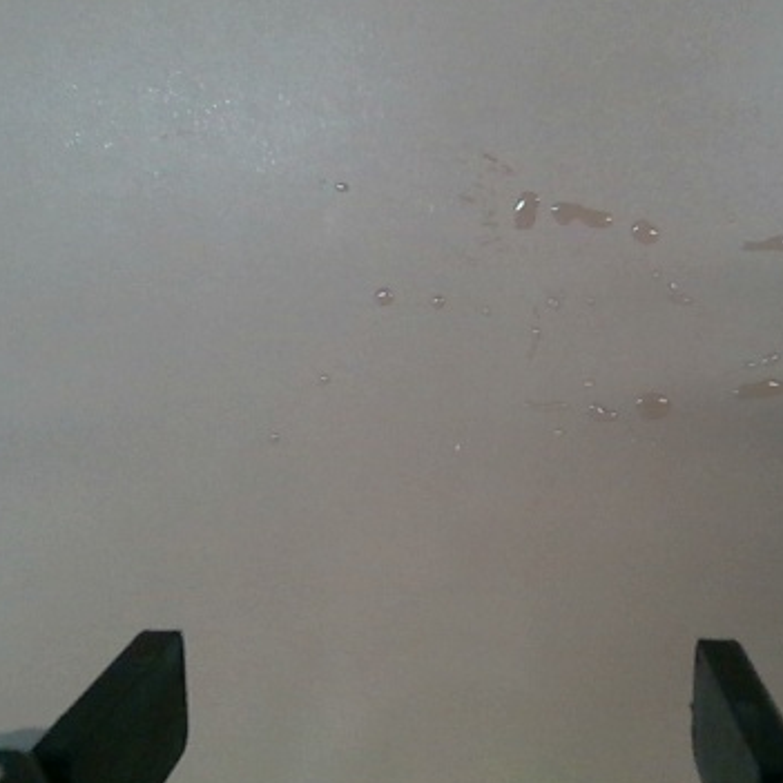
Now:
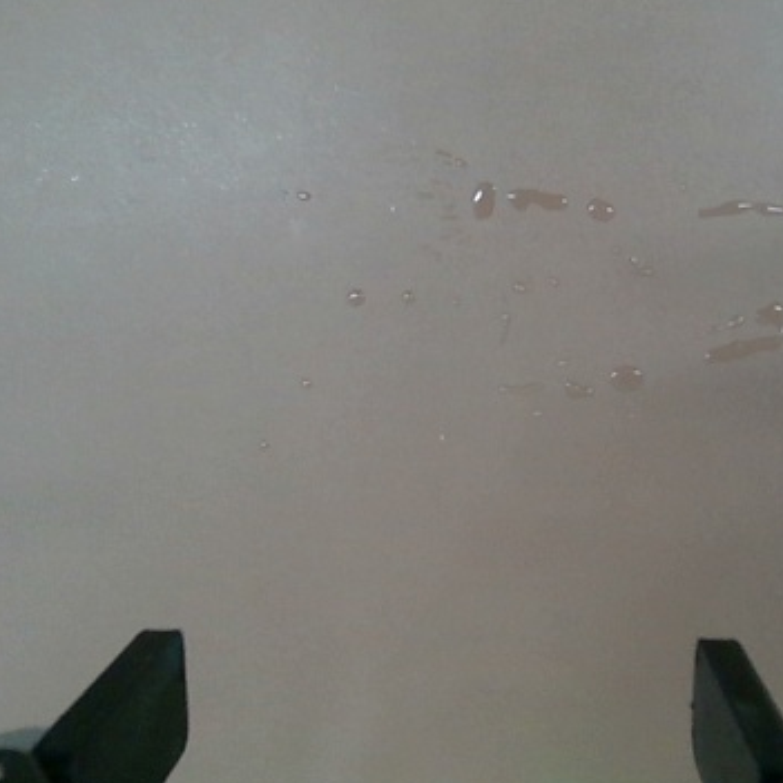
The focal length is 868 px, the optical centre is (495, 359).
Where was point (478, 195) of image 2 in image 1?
[520, 204]
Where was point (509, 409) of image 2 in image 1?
[529, 425]
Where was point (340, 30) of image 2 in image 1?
[396, 20]
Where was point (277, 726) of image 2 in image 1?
[258, 723]
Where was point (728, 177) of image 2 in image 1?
[778, 211]
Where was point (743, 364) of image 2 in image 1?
[773, 403]
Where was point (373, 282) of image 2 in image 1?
[404, 282]
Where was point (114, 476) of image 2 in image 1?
[117, 454]
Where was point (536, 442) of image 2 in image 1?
[553, 462]
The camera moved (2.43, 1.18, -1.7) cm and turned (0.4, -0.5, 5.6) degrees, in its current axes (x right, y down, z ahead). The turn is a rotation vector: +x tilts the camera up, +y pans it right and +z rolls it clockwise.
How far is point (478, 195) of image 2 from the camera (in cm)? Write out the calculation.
Match in image 1: (520, 204)
Lens distortion: small
With the camera's turn undone = (520, 204) rotated by (-0.4, 0.5, -5.6) degrees = (513, 208)
Disparity in x = 513 - 478 = 35 px
Pixels from centre = 513 - 495 = 18 px
Depth = (focal length · move right - pixels from centre · move ahead) / disparity = (868 · 2.43 - 18 · (-1.7)) / 35 = (2109.24 - (-30.6)) / 35 = 2139.84 / 35 = 61.1 cm
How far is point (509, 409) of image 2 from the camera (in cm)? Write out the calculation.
Match in image 1: (529, 425)
Lens distortion: small
With the camera's turn undone = (529, 425) rotated by (-0.4, 0.5, -5.6) degrees = (543, 427)
Disparity in x = 543 - 509 = 34 px
Pixels from centre = 543 - 495 = 48 px
Depth = (focal length · move right - pixels from centre · move ahead) / disparity = (868 · 2.43 - 48 · (-1.7)) / 34 = (2109.24 - (-81.6)) / 34 = 2190.84 / 34 = 64.4 cm
